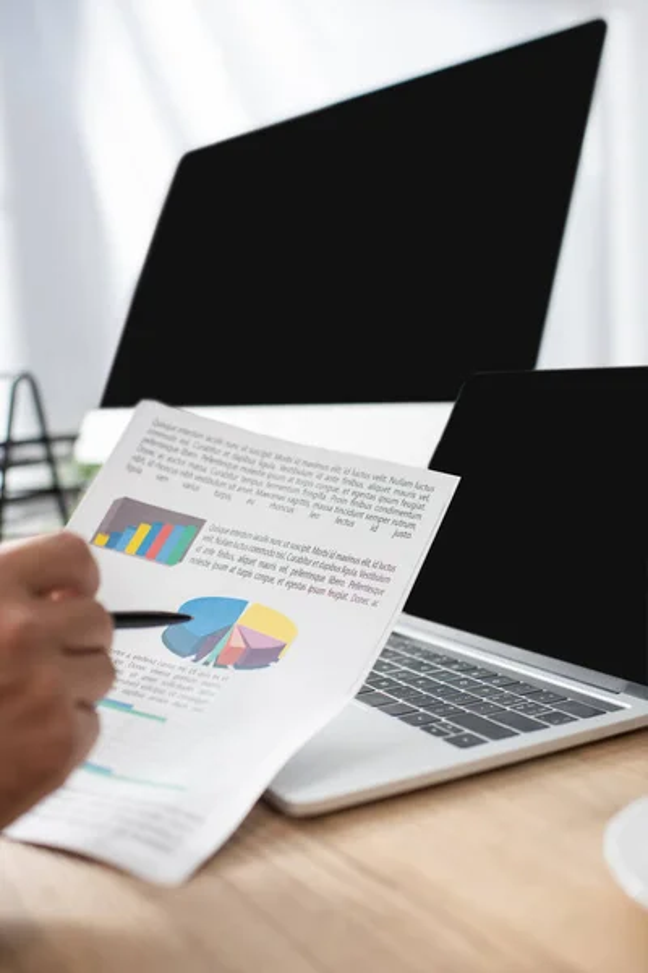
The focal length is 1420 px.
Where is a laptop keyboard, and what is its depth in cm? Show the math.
Location: (467, 694)
Endpoints: (366, 678), (619, 707)
Apparent size = sqrt((619 - 366)**2 + (707 - 678)**2) = 255 px
Real size ~ 16.2 cm
Distance from the camera = focal length * real size / apparent size = 1420 * 16.2 / 255 = 90.2 cm
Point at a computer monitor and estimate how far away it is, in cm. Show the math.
Location: (368, 239)
Endpoints: (106, 385), (587, 117)
Apparent size = sqrt((587 - 106)**2 + (385 - 117)**2) = 551 px
Real size ~ 51.7 cm
Distance from the camera = focal length * real size / apparent size = 1420 * 51.7 / 551 = 133.2 cm
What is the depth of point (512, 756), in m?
0.816
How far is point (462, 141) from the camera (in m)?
1.260
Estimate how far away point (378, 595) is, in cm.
86.8
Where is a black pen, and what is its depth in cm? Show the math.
Location: (148, 618)
Endpoints: (112, 620), (191, 617)
Apparent size = sqrt((191 - 112)**2 + (620 - 617)**2) = 79 px
Real size ~ 4.7 cm
Distance from the camera = focal length * real size / apparent size = 1420 * 4.7 / 79 = 84.5 cm
